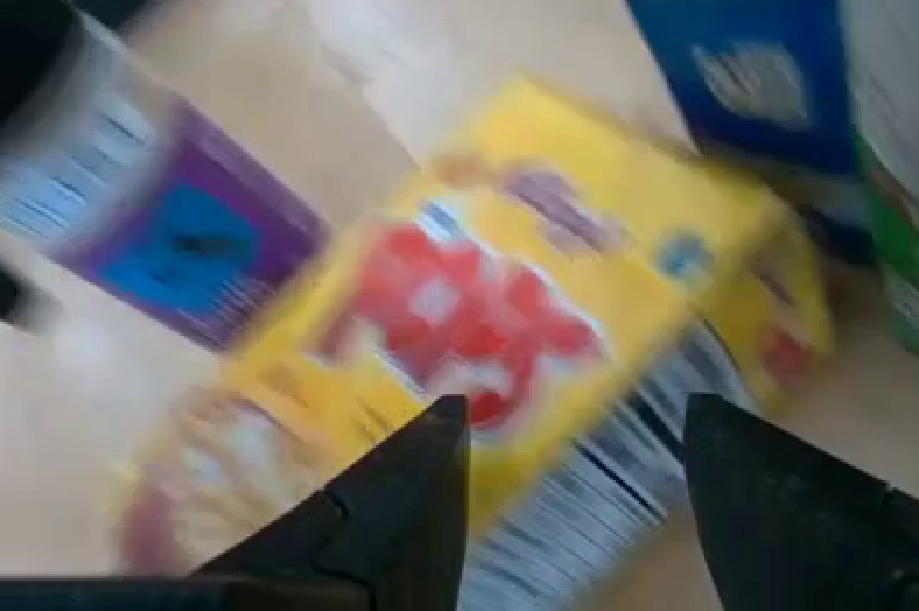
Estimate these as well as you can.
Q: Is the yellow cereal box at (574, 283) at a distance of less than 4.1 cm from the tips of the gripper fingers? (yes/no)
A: yes
